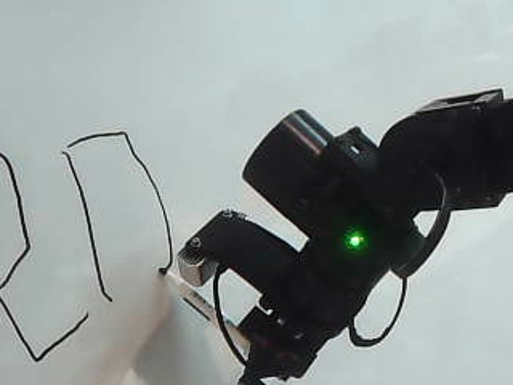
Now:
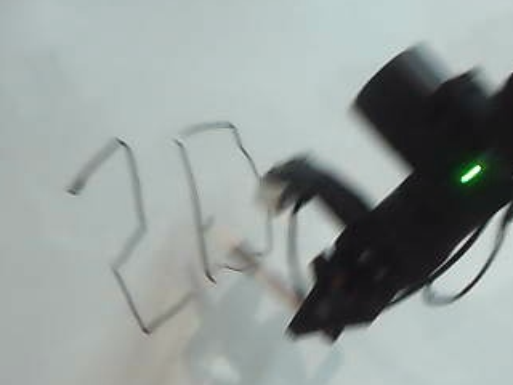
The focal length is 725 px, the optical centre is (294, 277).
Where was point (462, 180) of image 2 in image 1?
moved
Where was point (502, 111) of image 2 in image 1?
moved
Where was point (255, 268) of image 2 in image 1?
[156, 282]
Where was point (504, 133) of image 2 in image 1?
moved
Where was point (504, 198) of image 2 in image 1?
moved
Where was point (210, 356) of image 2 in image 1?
[115, 375]
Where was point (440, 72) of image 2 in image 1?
moved
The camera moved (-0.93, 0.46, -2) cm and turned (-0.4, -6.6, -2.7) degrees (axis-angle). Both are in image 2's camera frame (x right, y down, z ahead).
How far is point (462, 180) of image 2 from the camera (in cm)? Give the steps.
Same point in image 1: it moved, so can't triangulate
Depth ≈ 44.5 cm
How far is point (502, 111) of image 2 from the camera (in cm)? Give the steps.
Same point in image 1: it moved, so can't triangulate
Depth ≈ 42.8 cm
